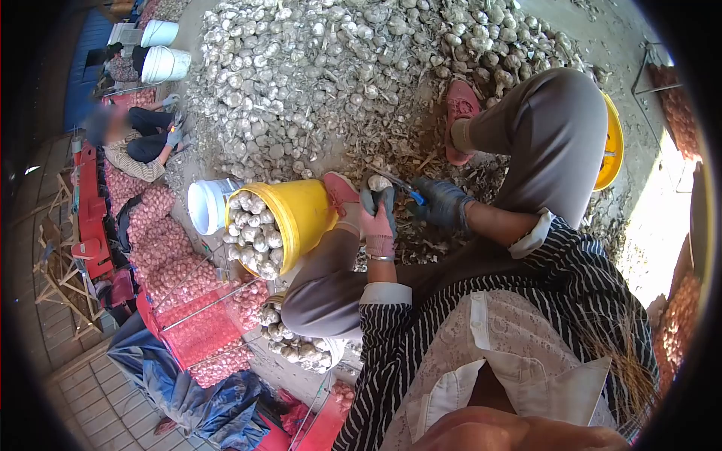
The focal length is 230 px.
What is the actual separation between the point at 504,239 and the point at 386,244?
22.0 centimetres

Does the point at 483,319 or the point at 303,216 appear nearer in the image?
the point at 483,319

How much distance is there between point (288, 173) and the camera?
36.52 inches

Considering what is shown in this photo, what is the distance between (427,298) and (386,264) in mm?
107

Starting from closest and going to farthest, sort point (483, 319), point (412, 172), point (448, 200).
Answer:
point (483, 319) < point (448, 200) < point (412, 172)

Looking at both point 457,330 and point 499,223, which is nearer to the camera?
point 457,330

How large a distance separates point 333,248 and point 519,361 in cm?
56.6

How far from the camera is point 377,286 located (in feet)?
1.428

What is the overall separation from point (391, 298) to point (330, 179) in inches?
19.27

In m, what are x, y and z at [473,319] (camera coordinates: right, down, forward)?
(0.148, 0.122, 0.246)

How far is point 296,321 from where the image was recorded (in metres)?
0.496

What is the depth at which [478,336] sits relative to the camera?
0.213 m

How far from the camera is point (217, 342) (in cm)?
136.2

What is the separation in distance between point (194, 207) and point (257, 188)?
59.3 centimetres

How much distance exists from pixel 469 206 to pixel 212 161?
53.53 inches

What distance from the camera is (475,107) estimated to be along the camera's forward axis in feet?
1.719

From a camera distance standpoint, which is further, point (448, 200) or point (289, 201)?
point (289, 201)

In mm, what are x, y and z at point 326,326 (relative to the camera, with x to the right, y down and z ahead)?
(-71, 240, 495)

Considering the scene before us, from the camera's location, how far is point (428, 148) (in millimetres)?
664

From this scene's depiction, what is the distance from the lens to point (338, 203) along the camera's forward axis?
0.752m

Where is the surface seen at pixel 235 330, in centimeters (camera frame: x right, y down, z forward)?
(-96.3, 85.6, 150.9)

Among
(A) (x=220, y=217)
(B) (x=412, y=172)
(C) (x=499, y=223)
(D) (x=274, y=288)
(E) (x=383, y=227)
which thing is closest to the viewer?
(C) (x=499, y=223)

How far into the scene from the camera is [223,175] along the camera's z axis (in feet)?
3.715
